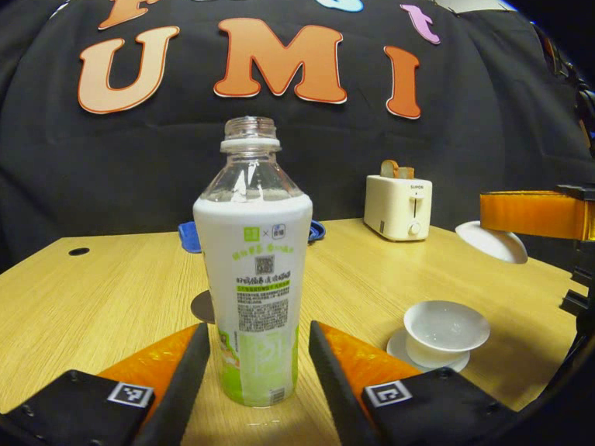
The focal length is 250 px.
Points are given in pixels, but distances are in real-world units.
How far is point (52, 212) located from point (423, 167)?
1.145 metres

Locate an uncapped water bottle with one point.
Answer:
(253,264)

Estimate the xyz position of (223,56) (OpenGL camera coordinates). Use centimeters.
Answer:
(-15.6, 46.3, -45.4)

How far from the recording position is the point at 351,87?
0.582 m

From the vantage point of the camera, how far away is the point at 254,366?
0.118 metres

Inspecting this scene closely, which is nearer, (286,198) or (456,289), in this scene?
(286,198)

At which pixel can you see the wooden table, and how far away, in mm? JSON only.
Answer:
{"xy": [86, 303], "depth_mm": 216}

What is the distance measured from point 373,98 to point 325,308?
25.29 inches

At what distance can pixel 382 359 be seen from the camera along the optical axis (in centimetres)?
9.6

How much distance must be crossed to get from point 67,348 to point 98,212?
495 millimetres

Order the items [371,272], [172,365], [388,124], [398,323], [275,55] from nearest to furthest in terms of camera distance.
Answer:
[172,365], [398,323], [371,272], [275,55], [388,124]

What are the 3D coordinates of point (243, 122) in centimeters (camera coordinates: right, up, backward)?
(-2.4, 5.4, -10.5)

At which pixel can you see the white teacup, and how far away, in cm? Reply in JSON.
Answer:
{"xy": [445, 328], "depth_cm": 17.9}

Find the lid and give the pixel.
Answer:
(493, 243)

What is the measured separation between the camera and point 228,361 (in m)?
0.124

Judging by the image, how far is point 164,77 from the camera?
431 millimetres

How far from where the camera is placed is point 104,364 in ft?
0.440

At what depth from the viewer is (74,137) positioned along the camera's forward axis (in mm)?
397

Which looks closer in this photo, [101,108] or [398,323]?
[398,323]

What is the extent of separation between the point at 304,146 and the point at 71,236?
709 mm

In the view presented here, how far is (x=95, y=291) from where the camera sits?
249mm
